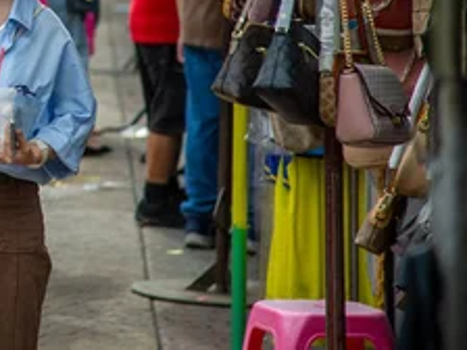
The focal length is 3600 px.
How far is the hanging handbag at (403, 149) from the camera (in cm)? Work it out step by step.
Opposite edges: (428, 64), (390, 190)
Actual span ≈ 34.5 cm
Apparent span = sqrt((428 - 390)^2 + (190 - 64)^2) = 132 px
Depth = focal length * actual span / apparent span = 3600 * 34.5 / 132 = 940.9 cm
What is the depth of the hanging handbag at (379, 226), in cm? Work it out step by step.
Opposite edges: (398, 193), (367, 252)
Actual span ≈ 18.7 cm
Apparent span = sqrt((398 - 367)^2 + (252 - 193)^2) = 67 px
Depth = focal length * actual span / apparent span = 3600 * 18.7 / 67 = 1004.8 cm
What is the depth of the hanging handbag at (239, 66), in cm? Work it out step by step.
Opposite edges: (250, 24), (250, 107)
Actual span ≈ 23.2 cm
Apparent span = 107 - 24 = 83 px
Depth = focal length * actual span / apparent span = 3600 * 23.2 / 83 = 1006.3 cm
